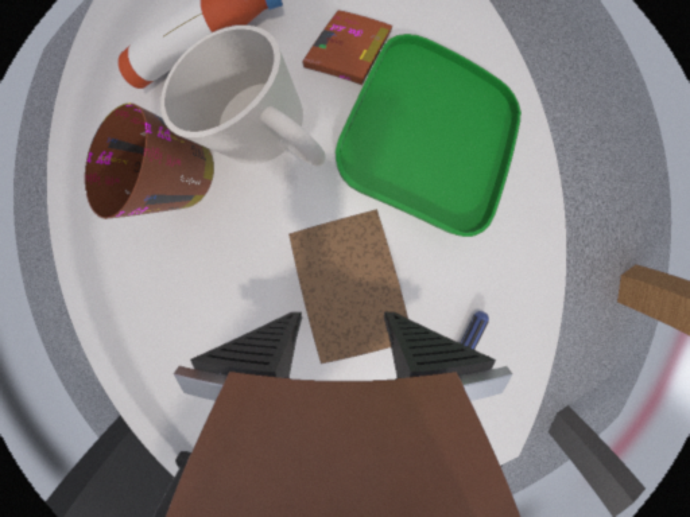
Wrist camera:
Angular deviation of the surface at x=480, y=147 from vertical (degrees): 90 degrees
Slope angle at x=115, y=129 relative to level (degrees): 88 degrees
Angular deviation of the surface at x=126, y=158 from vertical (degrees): 3 degrees
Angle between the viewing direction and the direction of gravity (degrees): 10 degrees
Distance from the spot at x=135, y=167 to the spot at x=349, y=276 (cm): 19 centimetres
